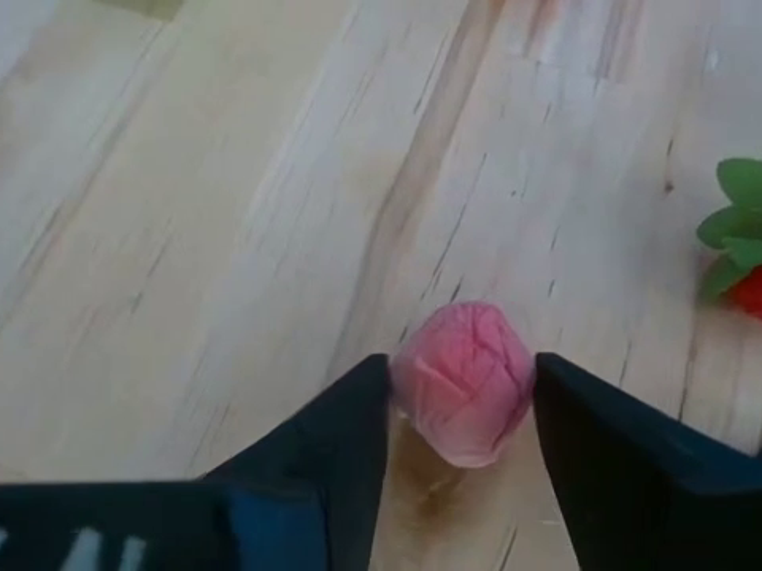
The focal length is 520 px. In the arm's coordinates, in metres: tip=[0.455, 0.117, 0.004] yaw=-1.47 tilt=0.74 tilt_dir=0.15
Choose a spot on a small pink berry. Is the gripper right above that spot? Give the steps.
Small pink berry: at (461, 381)
Where the gripper would land: (467, 376)
Error right in the picture ≈ -0.001 m
Error up in the picture ≈ -0.004 m
Picture right, in the arm's axes = (cos(yaw), sin(yaw)) = (cos(-1.47), sin(-1.47)) = (0.101, -0.995)
Picture up, in the arm's axes = (-sin(yaw), cos(yaw)) = (0.995, 0.101)
Move = error right · picture right + error up · picture up = -0.001 · (0.101, -0.995) + (-0.004) · (0.995, 0.101) = (-0.004, 0.001) m
New position = tip + move = (0.455, 0.117) + (-0.004, 0.001) = (0.451, 0.118) m
Length of the move = √((-0.004)² + 0.001²) = 0.004 m
Lined up (within 0.02 m)? 0.004 < 0.02, so yes
